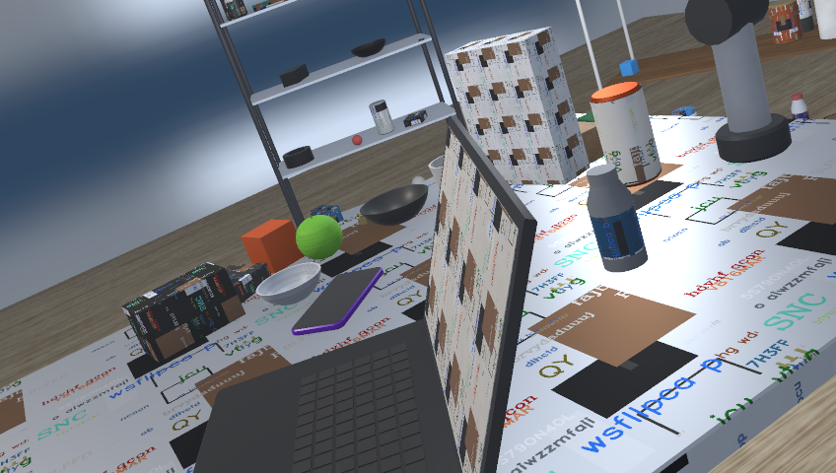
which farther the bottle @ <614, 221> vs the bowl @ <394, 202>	The bowl
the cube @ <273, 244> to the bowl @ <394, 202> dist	0.206 m
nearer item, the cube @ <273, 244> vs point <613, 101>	Point <613, 101>
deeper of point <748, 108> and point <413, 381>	Point <748, 108>
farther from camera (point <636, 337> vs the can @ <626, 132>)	The can @ <626, 132>
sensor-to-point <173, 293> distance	1.038 m
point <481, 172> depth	0.608 m
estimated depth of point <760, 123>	0.987 m
